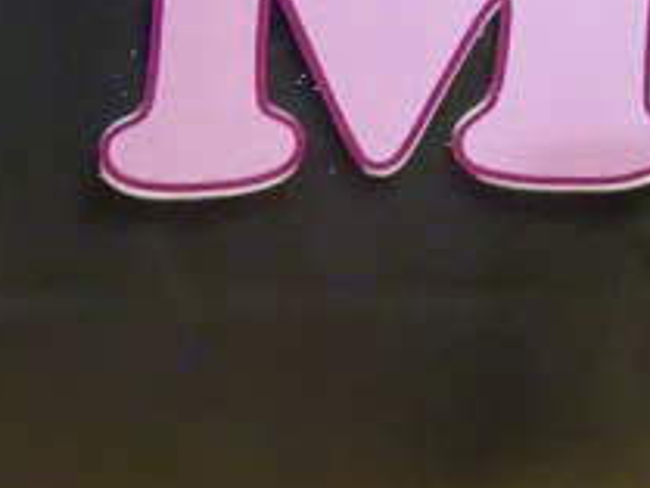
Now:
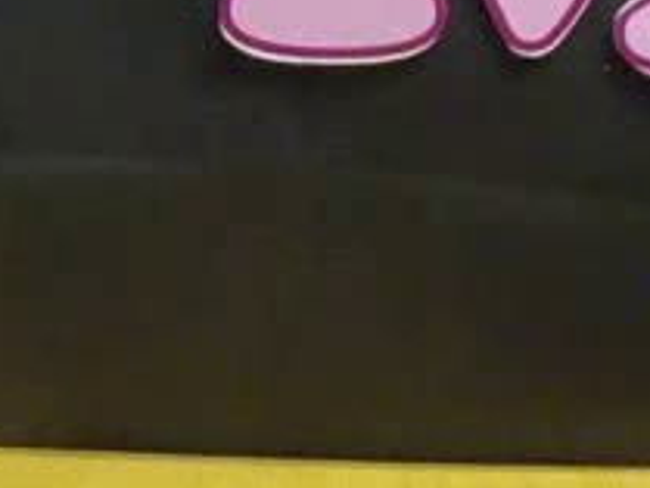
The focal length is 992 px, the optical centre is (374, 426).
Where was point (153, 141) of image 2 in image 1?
[38, 274]
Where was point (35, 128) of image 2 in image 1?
out of view
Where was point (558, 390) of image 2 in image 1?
[424, 466]
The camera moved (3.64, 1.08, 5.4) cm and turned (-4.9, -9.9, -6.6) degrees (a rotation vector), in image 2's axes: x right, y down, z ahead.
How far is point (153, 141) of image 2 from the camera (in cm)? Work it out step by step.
In image 1: (38, 274)
Lens distortion: too large to triangulate
Depth ≈ 51.4 cm
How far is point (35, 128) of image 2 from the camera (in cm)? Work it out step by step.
In image 1: out of view, so can't triangulate
Depth ≈ 50.5 cm
